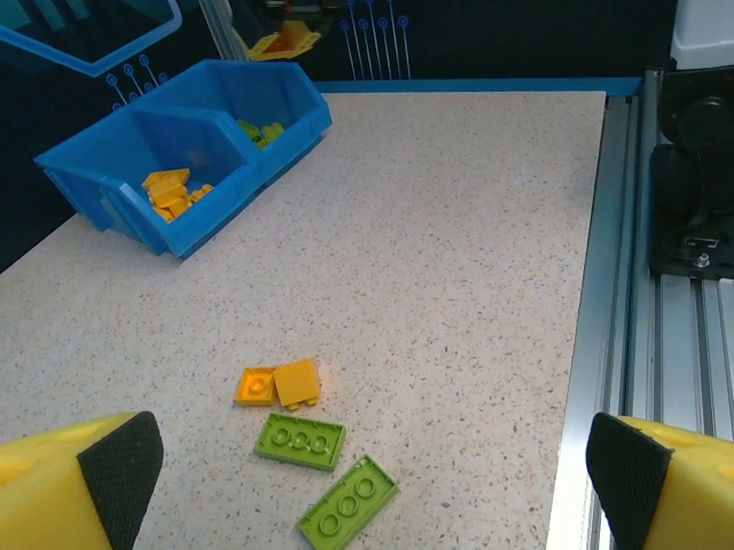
- sideways move to the green lego at (362, 492) (centimeters; count right as positive): -0.7
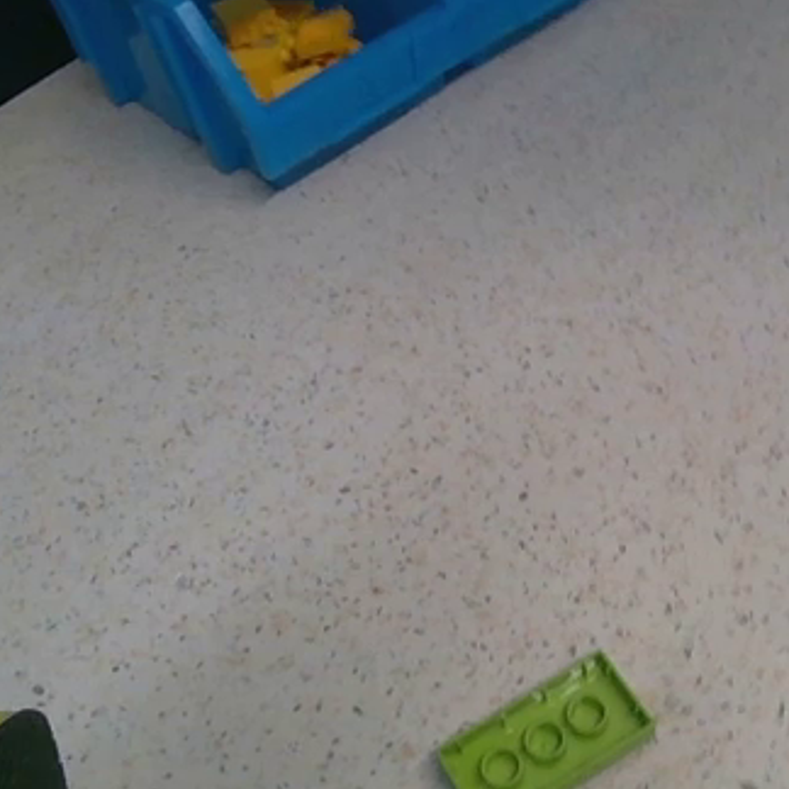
- sideways move to the green lego at (566, 729) (centimeters; count right as positive): +1.7
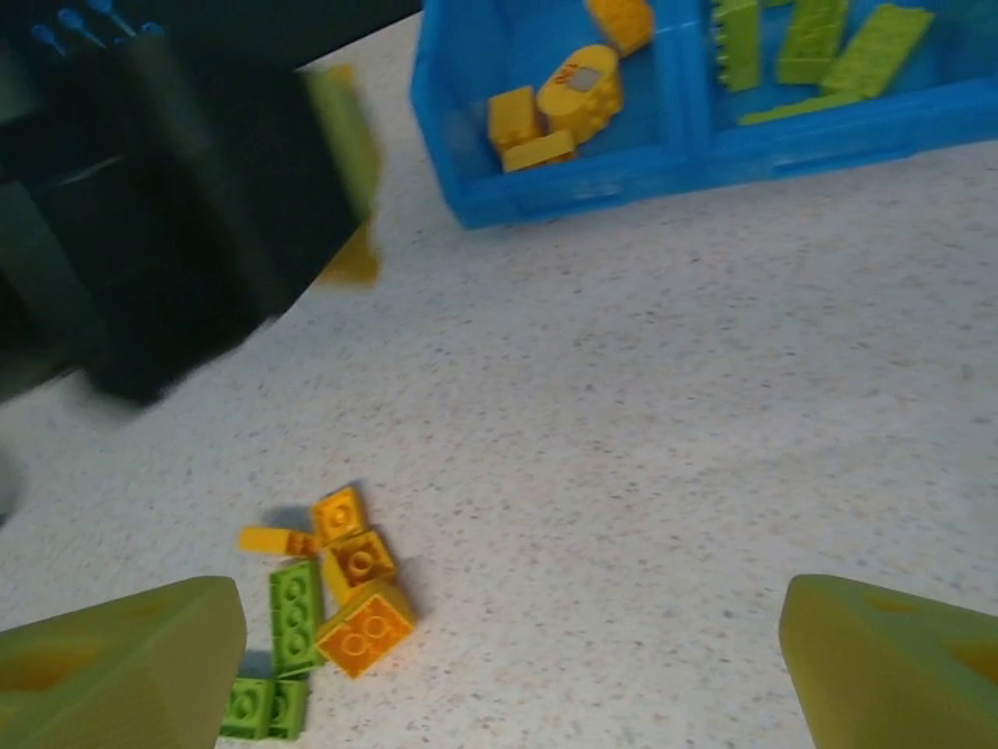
- sideways move to the slanted green brick at (733, 46) (centimeters; positive means right): +14.0
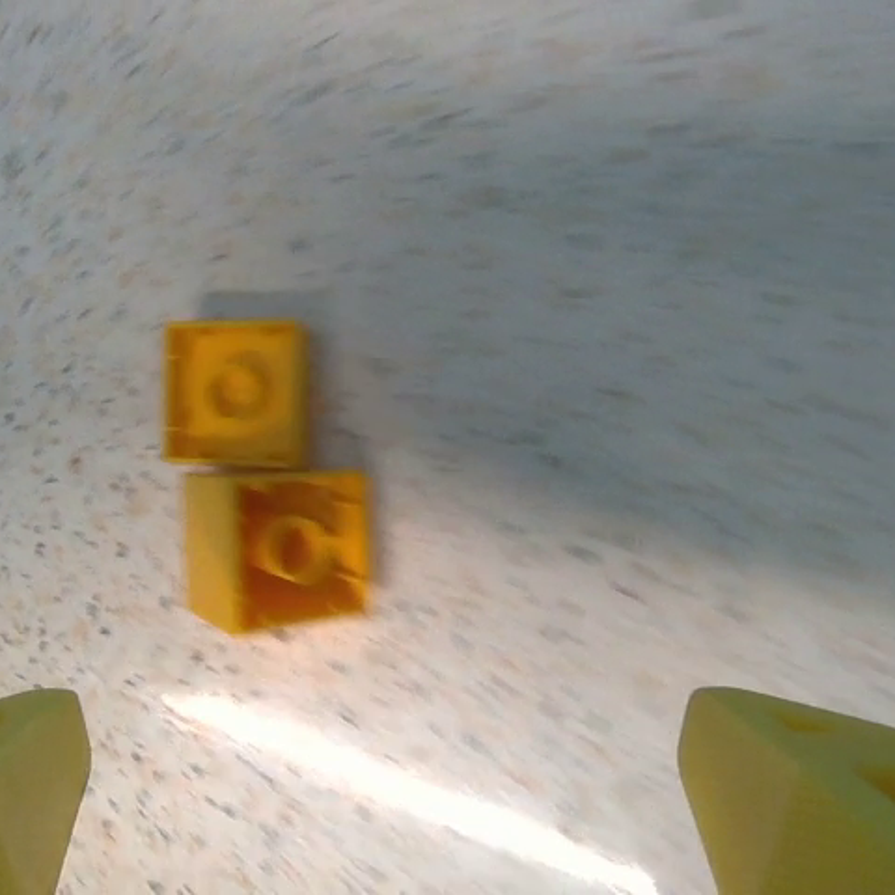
- sideways move to the square orange brick at (239, 411) (centimeters; count right as positive): -3.1
